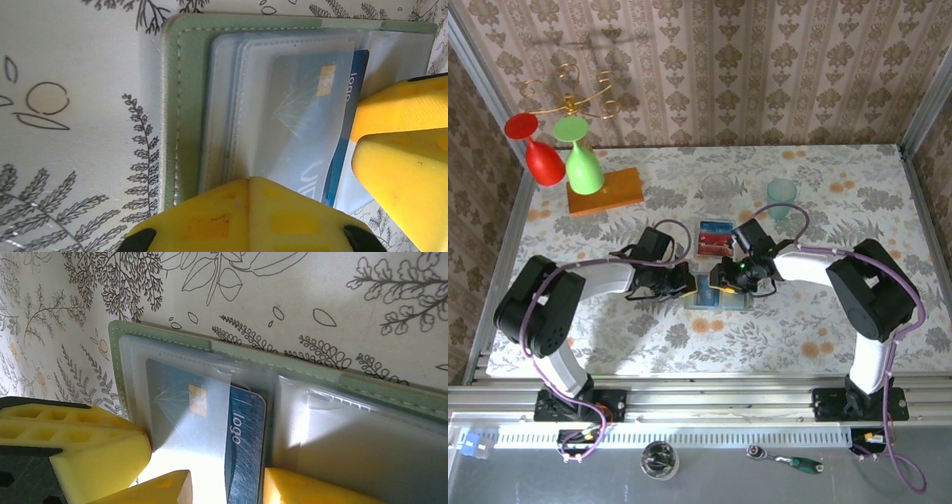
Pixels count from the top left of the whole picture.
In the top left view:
range to the blue credit card at 303,122 from gripper tips (centimetres) = 3.1
sideways and up-down end effector shift to the pale green card holder at 180,99 (centimetres) = left 1.8, up 3.4
